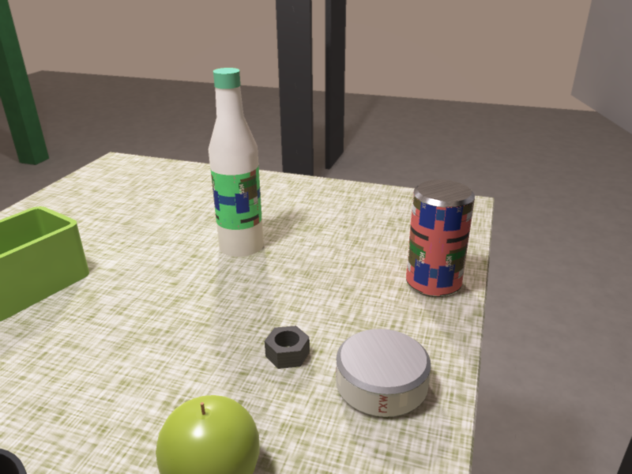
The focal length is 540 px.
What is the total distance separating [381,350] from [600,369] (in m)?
1.615

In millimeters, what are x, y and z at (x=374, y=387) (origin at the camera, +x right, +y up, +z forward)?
(49, -127, 457)

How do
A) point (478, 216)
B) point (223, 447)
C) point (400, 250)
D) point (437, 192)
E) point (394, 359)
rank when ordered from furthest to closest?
1. point (478, 216)
2. point (400, 250)
3. point (437, 192)
4. point (394, 359)
5. point (223, 447)

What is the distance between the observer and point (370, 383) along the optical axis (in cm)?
45.9

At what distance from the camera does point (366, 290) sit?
64.0 cm

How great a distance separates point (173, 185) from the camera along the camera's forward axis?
91.3 cm

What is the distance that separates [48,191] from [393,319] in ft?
2.058

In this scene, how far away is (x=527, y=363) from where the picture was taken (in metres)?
1.830

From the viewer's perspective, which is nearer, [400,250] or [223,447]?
[223,447]

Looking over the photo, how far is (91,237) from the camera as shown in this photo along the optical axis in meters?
0.758

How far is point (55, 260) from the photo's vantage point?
2.060 feet

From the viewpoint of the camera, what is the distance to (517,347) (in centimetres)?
189.9

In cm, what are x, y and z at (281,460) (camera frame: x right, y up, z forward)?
(-2.7, -17.9, 43.4)

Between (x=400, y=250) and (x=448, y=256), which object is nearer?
(x=448, y=256)

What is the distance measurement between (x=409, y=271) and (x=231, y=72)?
1.003 ft

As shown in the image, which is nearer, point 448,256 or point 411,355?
point 411,355

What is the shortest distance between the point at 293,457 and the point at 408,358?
0.132 meters

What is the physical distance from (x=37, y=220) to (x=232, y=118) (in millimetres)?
282

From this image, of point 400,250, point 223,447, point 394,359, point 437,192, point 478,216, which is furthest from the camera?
point 478,216

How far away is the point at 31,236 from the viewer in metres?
0.682

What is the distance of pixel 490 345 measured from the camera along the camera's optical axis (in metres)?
1.911

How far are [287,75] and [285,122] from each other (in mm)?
245

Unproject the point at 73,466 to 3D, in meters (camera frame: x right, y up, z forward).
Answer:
(-0.192, -0.182, 0.431)
